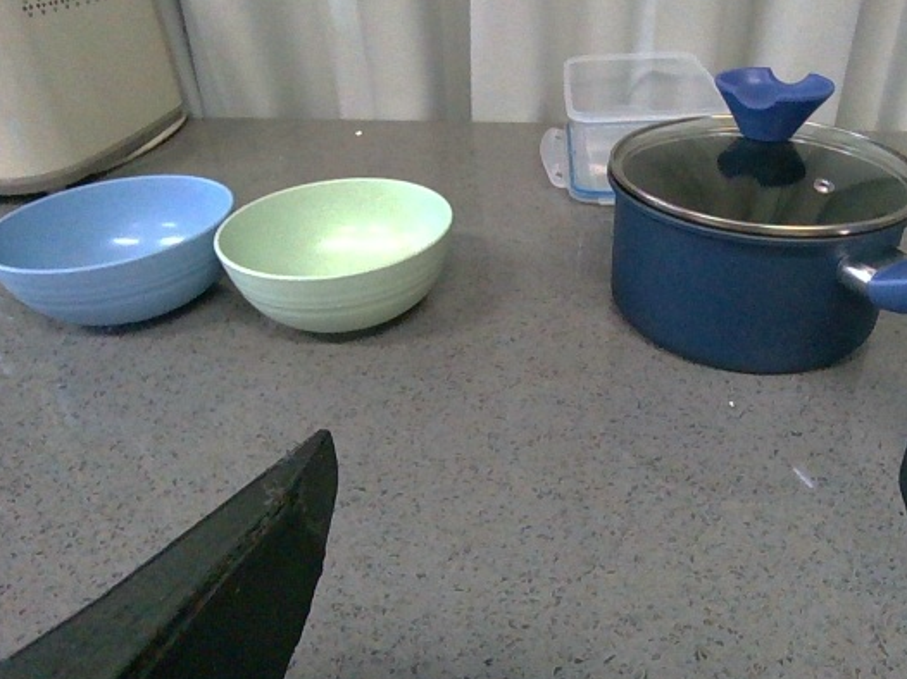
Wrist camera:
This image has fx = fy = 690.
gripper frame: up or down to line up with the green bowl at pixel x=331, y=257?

down

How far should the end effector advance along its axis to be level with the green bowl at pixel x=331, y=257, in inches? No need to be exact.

13 inches

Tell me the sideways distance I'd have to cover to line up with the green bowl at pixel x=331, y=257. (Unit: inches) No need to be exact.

6 inches to the left

